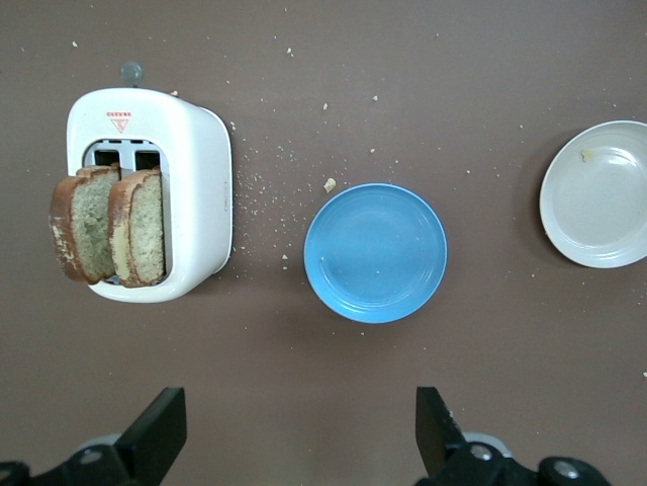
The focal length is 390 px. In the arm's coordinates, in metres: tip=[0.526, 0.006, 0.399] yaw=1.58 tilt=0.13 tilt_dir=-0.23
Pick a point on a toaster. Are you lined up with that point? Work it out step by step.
Toaster: pixel (137, 129)
Where the gripper would land: (328, 232)
Offset right in the picture: about -0.180 m
Offset up in the picture: about 0.131 m
Picture right, in the arm's axes = (cos(yaw), sin(yaw)) = (cos(1.58), sin(1.58)) = (-0.009, 1.000)
Picture up, in the arm's axes = (-sin(yaw), cos(yaw)) = (-1.000, -0.009)
Move = offset right * picture right + offset up * picture up = -0.180 * (-0.009, 1.000) + 0.131 * (-1.000, -0.009) = (-0.129, -0.181) m
New position = tip + move = (0.526, 0.006) + (-0.129, -0.181) = (0.397, -0.175) m
Length of the move = sqrt((-0.129)^2 + (-0.181)^2) = 0.222 m
Lined up (within 0.02 m)? 0.222 >= 0.02, so no
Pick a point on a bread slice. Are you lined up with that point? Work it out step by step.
Bread slice: pixel (79, 197)
Where the gripper would land: (328, 232)
Offset right in the picture: about -0.210 m
Offset up in the picture: about 0.069 m
Picture right, in the arm's axes = (cos(yaw), sin(yaw)) = (cos(1.58), sin(1.58)) = (-0.009, 1.000)
Picture up, in the arm's axes = (-sin(yaw), cos(yaw)) = (-1.000, -0.009)
Move = offset right * picture right + offset up * picture up = -0.210 * (-0.009, 1.000) + 0.069 * (-1.000, -0.009) = (-0.067, -0.211) m
New position = tip + move = (0.526, 0.006) + (-0.067, -0.211) = (0.459, -0.205) m
Length of the move = sqrt((-0.067)^2 + (-0.211)^2) = 0.221 m
Lined up (within 0.02 m)? 0.221 >= 0.02, so no
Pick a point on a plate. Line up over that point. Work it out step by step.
Plate: pixel (376, 243)
Where the gripper would land: (328, 232)
Offset right in the picture: about 0.069 m
Offset up in the picture: about -0.018 m
Picture right, in the arm's axes = (cos(yaw), sin(yaw)) = (cos(1.58), sin(1.58)) = (-0.009, 1.000)
Picture up, in the arm's axes = (-sin(yaw), cos(yaw)) = (-1.000, -0.009)
Move = offset right * picture right + offset up * picture up = 0.069 * (-0.009, 1.000) + (-0.018) * (-1.000, -0.009) = (0.017, 0.069) m
New position = tip + move = (0.526, 0.006) + (0.017, 0.069) = (0.543, 0.075) m
Length of the move = sqrt(0.017^2 + 0.069^2) = 0.071 m
Lined up to begin with (within 0.02 m)? 0.071 >= 0.02, so no
